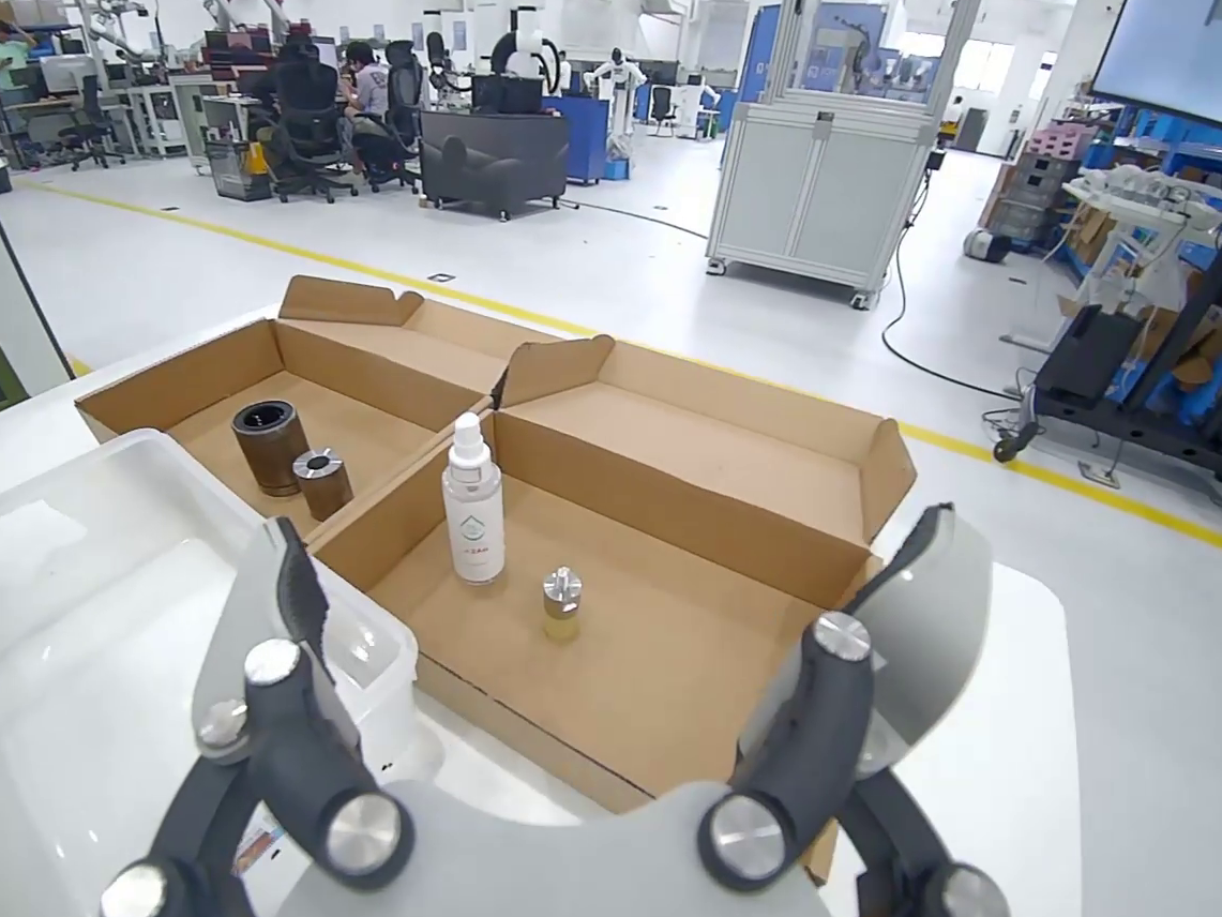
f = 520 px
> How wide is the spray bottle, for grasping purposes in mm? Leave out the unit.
39
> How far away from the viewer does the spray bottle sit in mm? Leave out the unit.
346
